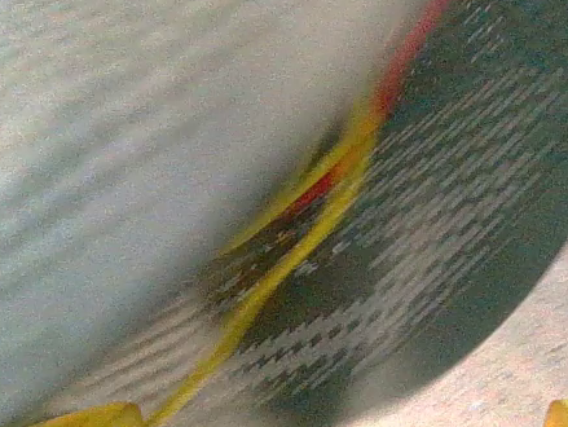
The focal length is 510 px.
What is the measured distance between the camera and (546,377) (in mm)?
311

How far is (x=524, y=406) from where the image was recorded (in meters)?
0.301

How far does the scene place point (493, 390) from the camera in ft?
1.055

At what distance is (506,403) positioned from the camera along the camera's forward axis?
0.309 meters

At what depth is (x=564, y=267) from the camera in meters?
0.381

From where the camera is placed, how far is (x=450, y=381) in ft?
1.126

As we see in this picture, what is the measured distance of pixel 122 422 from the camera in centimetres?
8.7

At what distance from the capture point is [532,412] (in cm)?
29.7
